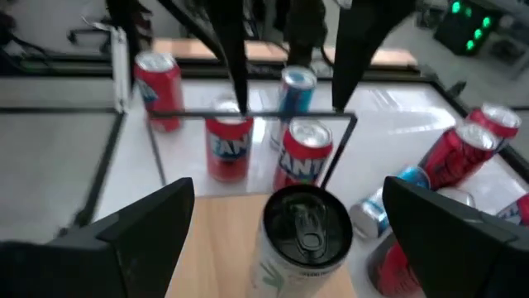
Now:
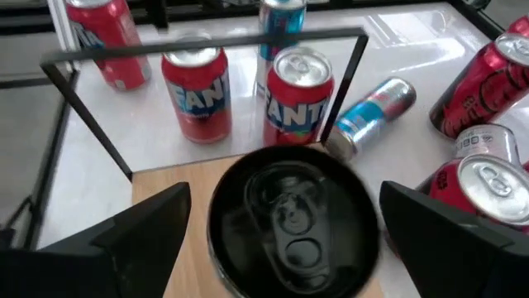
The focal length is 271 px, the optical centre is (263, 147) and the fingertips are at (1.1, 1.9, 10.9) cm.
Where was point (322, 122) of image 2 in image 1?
[322, 175]
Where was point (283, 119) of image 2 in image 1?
[293, 169]
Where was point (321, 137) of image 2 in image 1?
[320, 186]
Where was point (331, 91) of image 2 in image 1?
[330, 152]
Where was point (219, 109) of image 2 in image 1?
[241, 156]
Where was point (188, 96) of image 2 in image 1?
[222, 144]
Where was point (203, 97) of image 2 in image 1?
[233, 146]
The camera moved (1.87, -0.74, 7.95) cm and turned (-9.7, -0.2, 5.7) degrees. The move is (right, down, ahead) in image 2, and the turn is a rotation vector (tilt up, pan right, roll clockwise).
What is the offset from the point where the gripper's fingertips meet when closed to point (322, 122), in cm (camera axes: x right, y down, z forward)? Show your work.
In image 1: (322, 175)
Lens distortion: small
Without the rotation = (322, 175) rotated by (9.7, 0.2, -5.7) degrees = (323, 123)
Disparity in x = 323 - 322 = 1 px, too small to triangulate
Estimated depth ≈ 28.6 cm
Right of the camera = (x - centre x) * depth / focal length = (322 - 263) * 28.6 / 271 = 6.2 cm
Down from the camera = (y - centre y) * depth / focal length = (122 - 147) * 28.6 / 271 = -2.6 cm
From the fingertips = (right, down, depth) - fingertips = (6.2, -2.6, 28.6) - (1.1, 1.9, 10.9) = (5.1, -4.5, 17.7) cm
If I closed now, would that point be between the fingertips? no
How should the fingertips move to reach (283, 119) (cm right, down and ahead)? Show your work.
In image 1: (293, 169)
Lens distortion: small, but the point shifts too little to triangulate reliably
Estimated depth ≈ 26.4 cm
Right of the camera = (x - centre x) * depth / focal length = (283 - 263) * 26.4 / 271 = 1.9 cm
Down from the camera = (y - centre y) * depth / focal length = (119 - 147) * 26.4 / 271 = -2.7 cm
From the fingertips = (right, down, depth) - fingertips = (1.9, -2.7, 26.4) - (1.1, 1.9, 10.9) = (0.8, -4.6, 15.5) cm
If I closed now, would that point be between the fingertips? no
